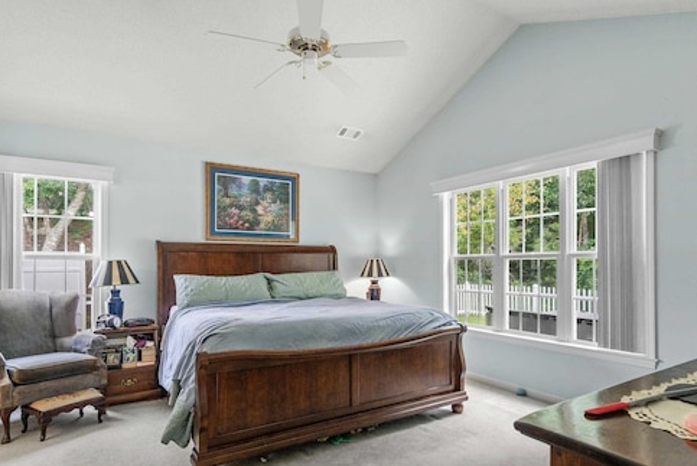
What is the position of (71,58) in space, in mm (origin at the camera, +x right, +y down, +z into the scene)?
(-2228, -1399, 3736)

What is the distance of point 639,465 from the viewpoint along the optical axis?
830 mm

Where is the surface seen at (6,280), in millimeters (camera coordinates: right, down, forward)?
(-3066, 442, 4059)

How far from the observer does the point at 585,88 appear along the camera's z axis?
364 cm

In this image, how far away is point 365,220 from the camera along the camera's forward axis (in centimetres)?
611

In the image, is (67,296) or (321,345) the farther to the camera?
(67,296)

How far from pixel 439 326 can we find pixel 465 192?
194 centimetres

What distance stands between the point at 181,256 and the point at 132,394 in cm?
147

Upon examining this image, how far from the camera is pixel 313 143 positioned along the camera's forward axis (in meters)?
5.35

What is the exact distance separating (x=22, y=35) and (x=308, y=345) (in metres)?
3.16

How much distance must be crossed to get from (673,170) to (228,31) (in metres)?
3.61

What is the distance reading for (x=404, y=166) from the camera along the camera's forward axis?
571cm

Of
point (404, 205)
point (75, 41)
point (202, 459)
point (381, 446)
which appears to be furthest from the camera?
point (404, 205)

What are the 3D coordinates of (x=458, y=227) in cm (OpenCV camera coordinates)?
(129, -6, 498)

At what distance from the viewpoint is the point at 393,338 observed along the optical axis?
3.24 meters

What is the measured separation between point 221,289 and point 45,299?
144 centimetres

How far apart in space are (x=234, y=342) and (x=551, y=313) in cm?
289

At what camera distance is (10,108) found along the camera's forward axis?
411cm

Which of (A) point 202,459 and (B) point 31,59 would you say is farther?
(B) point 31,59

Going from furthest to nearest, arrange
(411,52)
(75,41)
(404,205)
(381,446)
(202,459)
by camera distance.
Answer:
(404,205)
(411,52)
(75,41)
(381,446)
(202,459)

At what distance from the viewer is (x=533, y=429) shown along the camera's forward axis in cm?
105

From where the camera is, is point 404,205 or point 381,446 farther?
point 404,205

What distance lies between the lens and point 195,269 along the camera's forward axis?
15.9 feet
